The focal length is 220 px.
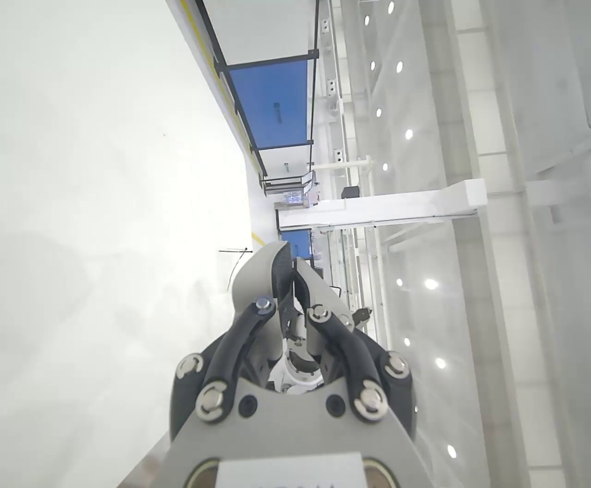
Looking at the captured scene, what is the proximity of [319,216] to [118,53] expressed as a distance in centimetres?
420.4

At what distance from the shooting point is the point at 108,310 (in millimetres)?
176

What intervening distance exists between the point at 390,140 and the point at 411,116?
681 mm

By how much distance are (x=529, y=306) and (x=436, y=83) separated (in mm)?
3627

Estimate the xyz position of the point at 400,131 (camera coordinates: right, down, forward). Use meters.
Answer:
(2.222, -2.585, 4.232)

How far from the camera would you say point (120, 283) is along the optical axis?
0.191 meters

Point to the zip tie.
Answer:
(235, 251)

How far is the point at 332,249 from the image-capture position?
5445 mm

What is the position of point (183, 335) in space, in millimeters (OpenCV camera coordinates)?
(-146, 105, 279)

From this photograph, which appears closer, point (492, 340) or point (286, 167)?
point (492, 340)

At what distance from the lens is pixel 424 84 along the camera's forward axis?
3.591 metres

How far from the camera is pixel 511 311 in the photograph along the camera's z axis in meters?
2.409

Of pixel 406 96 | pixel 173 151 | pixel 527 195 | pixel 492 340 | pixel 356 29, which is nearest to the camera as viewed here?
pixel 173 151

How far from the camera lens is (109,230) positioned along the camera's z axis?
0.184 meters

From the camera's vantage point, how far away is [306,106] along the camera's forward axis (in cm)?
238.7

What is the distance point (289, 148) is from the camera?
3144 mm

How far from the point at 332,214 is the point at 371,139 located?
261.9 centimetres

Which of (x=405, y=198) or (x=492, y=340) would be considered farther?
(x=405, y=198)
